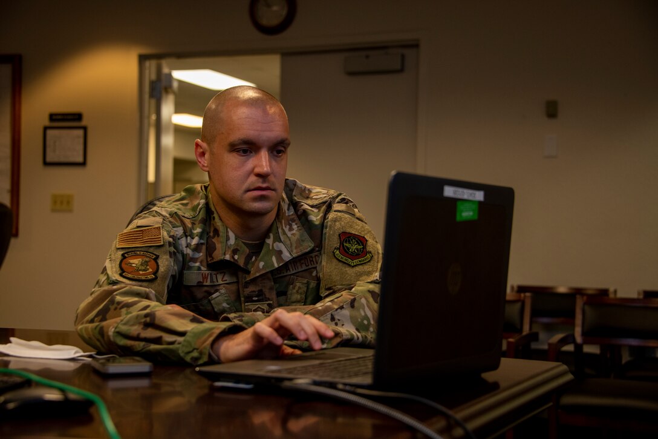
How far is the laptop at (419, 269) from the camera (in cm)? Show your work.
Endpoints: (197, 369), (497, 369)
Physical span ≈ 37.3 cm
Span in the image = 497 − 197 = 300 px
Focal length ≈ 740 px
Depth = focal length × physical span / span in the image = 740 × 37.3 / 300 = 92.0 cm
